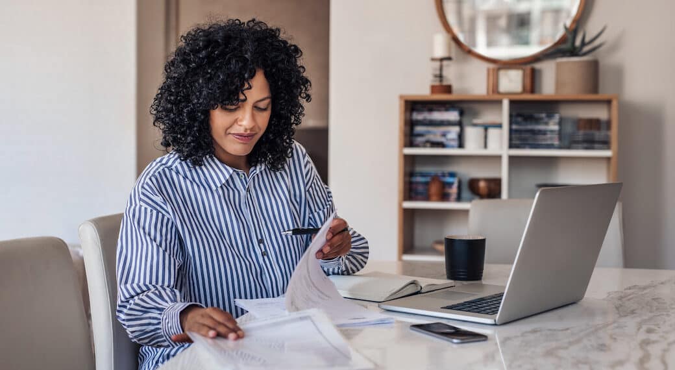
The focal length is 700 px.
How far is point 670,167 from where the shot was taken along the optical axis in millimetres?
3227

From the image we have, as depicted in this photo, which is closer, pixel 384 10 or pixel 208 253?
pixel 208 253

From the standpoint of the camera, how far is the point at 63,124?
385cm

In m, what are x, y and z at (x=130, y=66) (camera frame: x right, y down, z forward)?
(-1.13, -0.65, 3.80)

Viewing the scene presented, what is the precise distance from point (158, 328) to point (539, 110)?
2.58 meters

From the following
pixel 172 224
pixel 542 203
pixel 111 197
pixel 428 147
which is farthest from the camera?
pixel 111 197

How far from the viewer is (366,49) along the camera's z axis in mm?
3469

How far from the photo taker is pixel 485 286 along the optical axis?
142 cm

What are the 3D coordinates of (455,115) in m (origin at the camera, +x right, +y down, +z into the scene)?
(0.54, -0.31, 3.16)

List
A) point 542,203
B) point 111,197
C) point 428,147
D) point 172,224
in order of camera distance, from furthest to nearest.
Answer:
point 111,197 > point 428,147 > point 172,224 > point 542,203

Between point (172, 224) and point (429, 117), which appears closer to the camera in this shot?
point (172, 224)

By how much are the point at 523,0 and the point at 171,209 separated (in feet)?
8.11

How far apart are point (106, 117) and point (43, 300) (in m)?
2.86

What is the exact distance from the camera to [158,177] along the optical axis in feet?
4.37

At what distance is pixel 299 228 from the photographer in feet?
4.31

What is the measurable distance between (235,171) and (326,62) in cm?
314

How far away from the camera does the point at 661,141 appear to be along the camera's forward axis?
3.22 m

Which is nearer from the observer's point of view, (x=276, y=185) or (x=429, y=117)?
(x=276, y=185)

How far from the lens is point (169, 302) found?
115cm

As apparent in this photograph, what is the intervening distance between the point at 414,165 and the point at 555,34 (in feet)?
2.93

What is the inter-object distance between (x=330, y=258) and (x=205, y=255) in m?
0.27

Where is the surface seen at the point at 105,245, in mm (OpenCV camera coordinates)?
(-447, 117, 1340)

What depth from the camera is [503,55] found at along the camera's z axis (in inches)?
130
